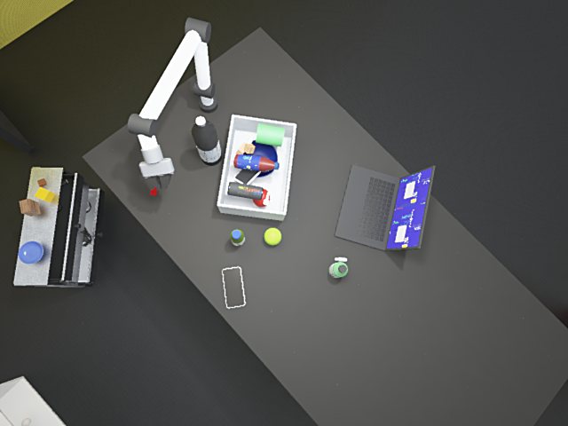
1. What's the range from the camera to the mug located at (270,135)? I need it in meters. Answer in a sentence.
Along the camera's viewing axis, the mug located at (270,135) is 1.35 m out.
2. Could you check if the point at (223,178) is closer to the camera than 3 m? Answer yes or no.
Yes.
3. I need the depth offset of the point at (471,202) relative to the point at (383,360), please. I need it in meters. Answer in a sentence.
The depth offset of the point at (471,202) relative to the point at (383,360) is 1.21 m.
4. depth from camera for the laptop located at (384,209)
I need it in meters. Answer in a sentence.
Measured from the camera, the laptop located at (384,209) is 1.47 m away.
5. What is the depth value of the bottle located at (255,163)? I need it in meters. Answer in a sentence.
The bottle located at (255,163) has a depth from the camera of 1.34 m.
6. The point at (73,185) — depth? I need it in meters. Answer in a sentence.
The point at (73,185) is at a depth of 1.94 m.
